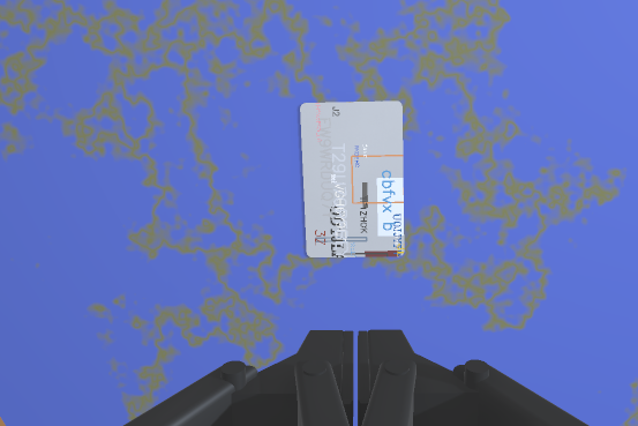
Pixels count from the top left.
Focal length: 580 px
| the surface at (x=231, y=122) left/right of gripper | Left |
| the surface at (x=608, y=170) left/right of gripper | Right |
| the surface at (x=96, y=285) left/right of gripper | Left |
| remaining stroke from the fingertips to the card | 185 mm |
